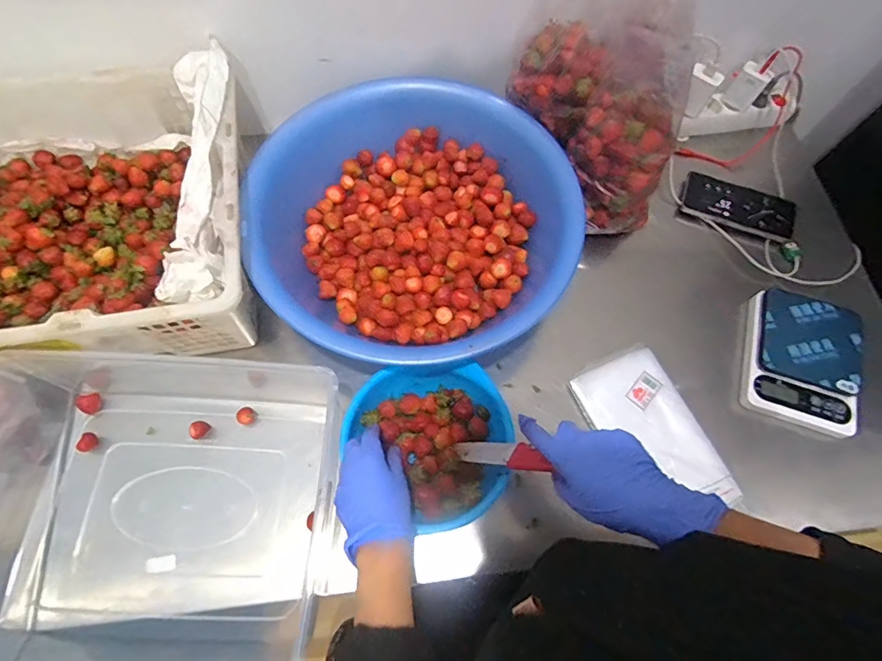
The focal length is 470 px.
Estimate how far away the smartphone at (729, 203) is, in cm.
70.8
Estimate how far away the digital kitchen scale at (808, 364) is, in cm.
62.1
